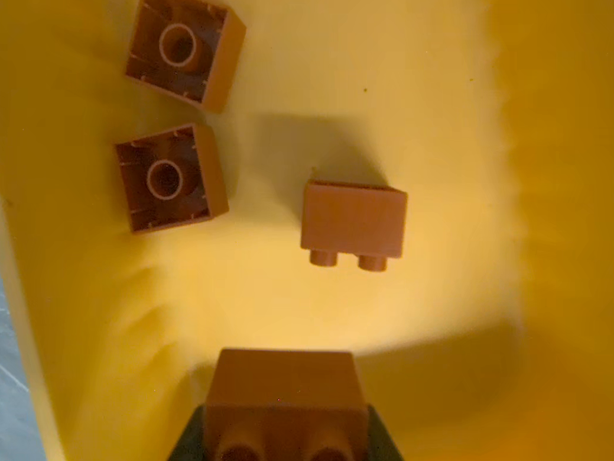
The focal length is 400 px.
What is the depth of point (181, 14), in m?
0.14
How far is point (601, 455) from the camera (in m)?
0.11
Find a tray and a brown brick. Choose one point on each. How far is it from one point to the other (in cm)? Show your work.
Tray: pixel (603, 151), depth: about 10.0 cm
Brown brick: pixel (285, 448), depth: about 7.0 cm
Difference in the image plane: about 9.6 cm
Depth difference = 10.0 - 7.0 = 3.0 cm
Straight-line distance = sqrt(difference in the image plane^2 + depth difference^2) = sqrt(9.6^2 + 3.0^2) = 10.1 cm
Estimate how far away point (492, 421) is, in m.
0.15
